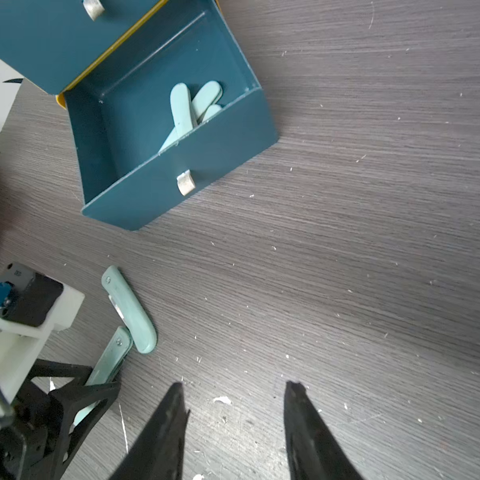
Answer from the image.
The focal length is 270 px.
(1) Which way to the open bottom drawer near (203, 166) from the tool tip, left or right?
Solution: The answer is left.
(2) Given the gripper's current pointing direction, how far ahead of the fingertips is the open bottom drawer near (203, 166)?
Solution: 19.0 cm in the pointing direction.
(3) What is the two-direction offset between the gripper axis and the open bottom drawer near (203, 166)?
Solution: Move 3.9 cm left and 3.4 cm up.
